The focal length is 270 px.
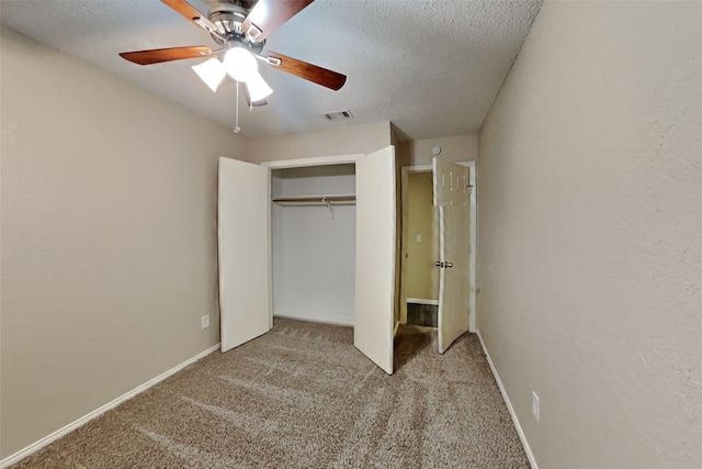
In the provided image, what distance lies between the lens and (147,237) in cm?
212

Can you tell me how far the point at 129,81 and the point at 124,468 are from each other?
97.9 inches

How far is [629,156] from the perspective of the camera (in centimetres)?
72

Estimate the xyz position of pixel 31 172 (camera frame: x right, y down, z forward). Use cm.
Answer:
(-184, -35, 153)

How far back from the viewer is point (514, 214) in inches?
68.1

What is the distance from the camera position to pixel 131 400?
196 cm

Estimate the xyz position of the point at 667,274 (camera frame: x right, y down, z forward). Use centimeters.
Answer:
(71, 9, 60)

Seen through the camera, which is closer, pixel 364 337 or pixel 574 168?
pixel 574 168

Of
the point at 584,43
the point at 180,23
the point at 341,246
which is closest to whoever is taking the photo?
the point at 584,43

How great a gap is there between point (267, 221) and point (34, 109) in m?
1.87

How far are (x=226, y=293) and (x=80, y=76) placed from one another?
197cm

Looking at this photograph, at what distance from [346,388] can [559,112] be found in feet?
7.19

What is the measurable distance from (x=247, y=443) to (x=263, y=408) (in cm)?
30

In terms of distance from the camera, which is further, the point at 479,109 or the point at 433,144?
the point at 433,144

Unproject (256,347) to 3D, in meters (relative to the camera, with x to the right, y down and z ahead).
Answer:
(-1.00, 1.19, 2.79)

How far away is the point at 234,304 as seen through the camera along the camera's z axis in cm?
278

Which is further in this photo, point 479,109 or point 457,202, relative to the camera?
point 457,202

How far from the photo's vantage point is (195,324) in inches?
99.8

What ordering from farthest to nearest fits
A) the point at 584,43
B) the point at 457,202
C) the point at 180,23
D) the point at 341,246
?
the point at 341,246
the point at 457,202
the point at 180,23
the point at 584,43

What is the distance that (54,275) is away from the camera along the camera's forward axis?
161 centimetres

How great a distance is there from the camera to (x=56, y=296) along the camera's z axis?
1.62m

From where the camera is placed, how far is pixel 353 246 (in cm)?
352

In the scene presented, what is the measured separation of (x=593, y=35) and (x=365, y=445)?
2.14 m
